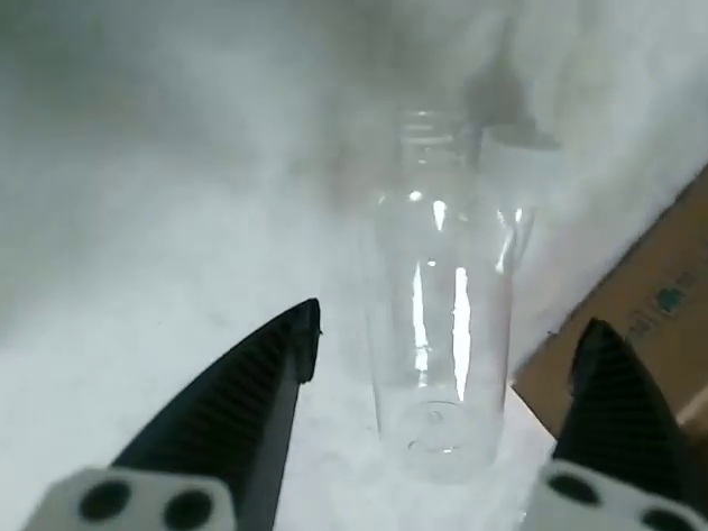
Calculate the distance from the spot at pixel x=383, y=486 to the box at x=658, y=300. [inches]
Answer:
5.2in
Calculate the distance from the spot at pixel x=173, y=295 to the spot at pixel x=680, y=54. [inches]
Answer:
7.1in
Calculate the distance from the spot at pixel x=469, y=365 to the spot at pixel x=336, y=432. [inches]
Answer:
2.3in
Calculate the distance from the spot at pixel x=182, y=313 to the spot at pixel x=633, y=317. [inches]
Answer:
6.5in
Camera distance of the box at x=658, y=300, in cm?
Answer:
19.0cm
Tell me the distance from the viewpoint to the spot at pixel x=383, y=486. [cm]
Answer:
21.5cm
